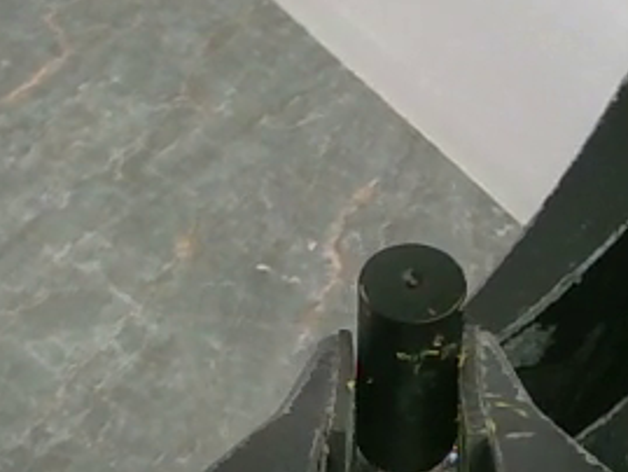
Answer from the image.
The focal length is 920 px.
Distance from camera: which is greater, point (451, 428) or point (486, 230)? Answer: point (486, 230)
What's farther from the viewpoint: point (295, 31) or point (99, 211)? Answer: point (295, 31)
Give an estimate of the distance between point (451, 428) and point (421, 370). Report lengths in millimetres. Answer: 16
